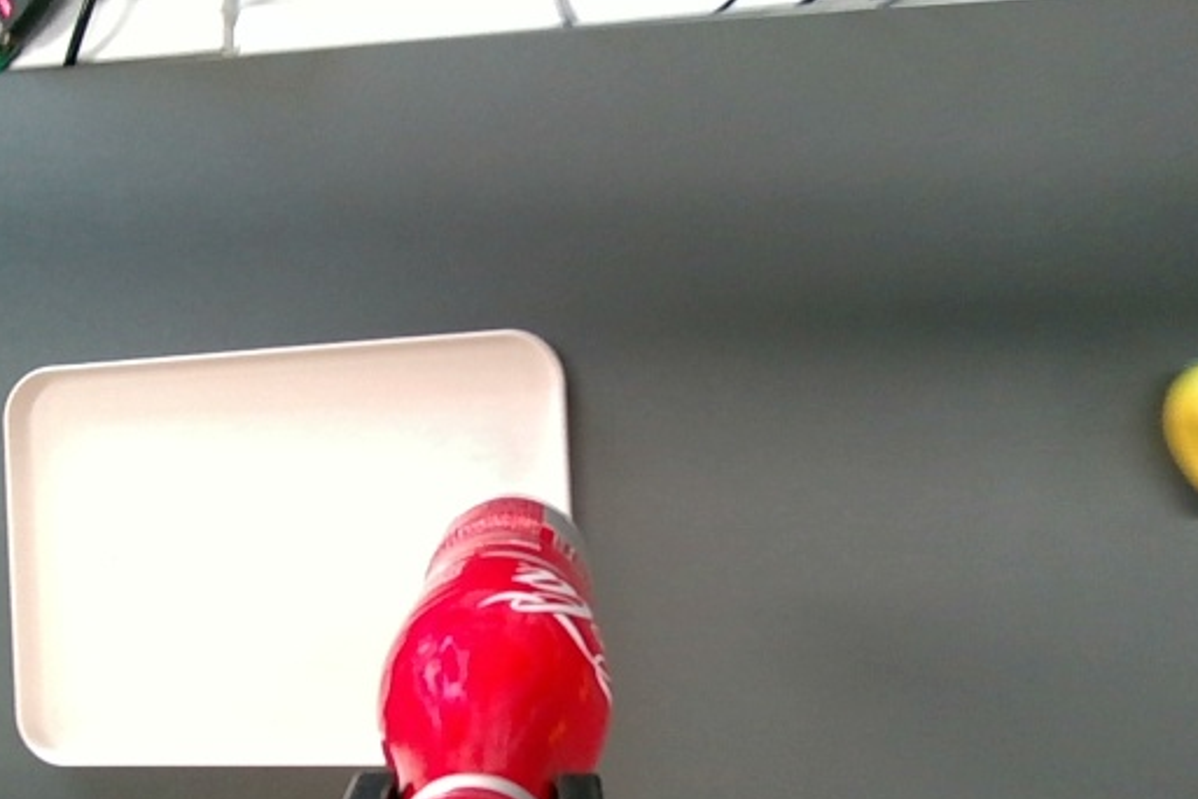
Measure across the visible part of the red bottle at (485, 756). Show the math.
Real span ≈ 3.8 cm
Edges: (385, 754), (597, 759)
Apparent span = √((597 − 385)² + (759 − 754)²) = 212 px
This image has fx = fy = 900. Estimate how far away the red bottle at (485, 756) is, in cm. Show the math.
Depth = focal length × real span / apparent span = 900 × 3.8 / 212 = 16.1 cm
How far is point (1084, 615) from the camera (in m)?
0.51
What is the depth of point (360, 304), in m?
0.57
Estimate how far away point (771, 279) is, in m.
0.54
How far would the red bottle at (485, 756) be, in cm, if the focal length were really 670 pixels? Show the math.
Depth = focal length × real span / apparent span = 670 × 3.8 / 212 = 12.0 cm
